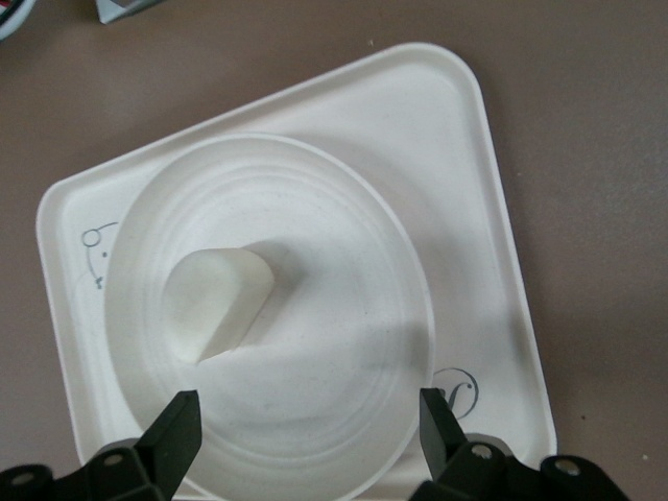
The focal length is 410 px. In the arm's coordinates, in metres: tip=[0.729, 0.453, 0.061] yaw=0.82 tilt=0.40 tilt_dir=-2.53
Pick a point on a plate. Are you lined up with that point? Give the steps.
Plate: at (271, 313)
Going straight down, the gripper lands at: (354, 361)
Gap right in the picture ≈ -0.049 m
Gap up in the picture ≈ 0.023 m
Picture right, in the arm's axes = (cos(yaw), sin(yaw)) = (cos(0.82), sin(0.82)) = (0.682, 0.731)
Picture up, in the arm's axes = (-sin(yaw), cos(yaw)) = (-0.731, 0.682)
Move = gap right * picture right + gap up * picture up = -0.049 * (0.682, 0.731) + 0.023 * (-0.731, 0.682) = (-0.050, -0.020) m
Target = tip + move = (0.729, 0.453) + (-0.050, -0.020) = (0.679, 0.433) m
Distance to move = sqrt((-0.050)^2 + (-0.020)^2) = 0.054 m
Lined up (within 0.02 m)? 0.054 >= 0.02, so no
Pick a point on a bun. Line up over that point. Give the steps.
Bun: at (217, 303)
Going straight down, the gripper lands at: (354, 361)
Gap right in the picture ≈ -0.054 m
Gap up in the picture ≈ 0.034 m
Picture right, in the arm's axes = (cos(yaw), sin(yaw)) = (cos(0.82), sin(0.82)) = (0.682, 0.731)
Picture up, in the arm's axes = (-sin(yaw), cos(yaw)) = (-0.731, 0.682)
Move = gap right * picture right + gap up * picture up = -0.054 * (0.682, 0.731) + 0.034 * (-0.731, 0.682) = (-0.062, -0.016) m
Target = tip + move = (0.729, 0.453) + (-0.062, -0.016) = (0.667, 0.437) m
Distance to move = sqrt((-0.062)^2 + (-0.016)^2) = 0.064 m
Already lined up (within 0.02 m)? 0.064 >= 0.02, so no
